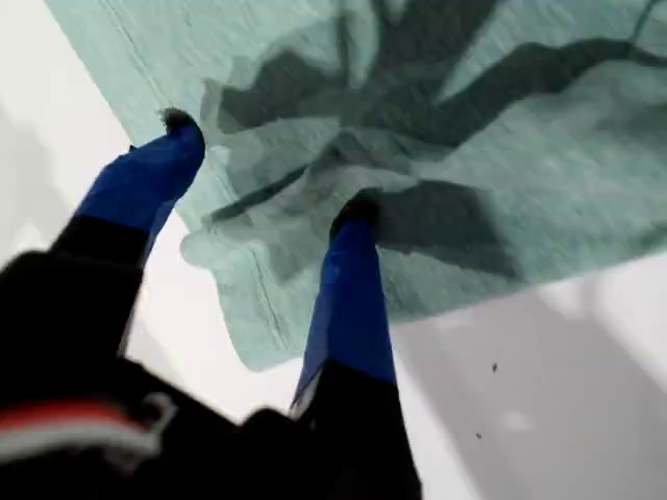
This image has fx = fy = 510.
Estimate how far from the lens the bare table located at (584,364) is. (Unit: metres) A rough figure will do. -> Roughly 0.14 metres
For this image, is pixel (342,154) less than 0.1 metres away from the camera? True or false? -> False
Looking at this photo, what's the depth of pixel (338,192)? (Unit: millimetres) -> Roughly 149 millimetres
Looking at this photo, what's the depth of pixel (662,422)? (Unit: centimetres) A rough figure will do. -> Roughly 14 centimetres
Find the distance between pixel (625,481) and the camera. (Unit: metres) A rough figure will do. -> Roughly 0.16 metres
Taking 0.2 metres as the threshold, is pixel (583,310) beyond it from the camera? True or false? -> False
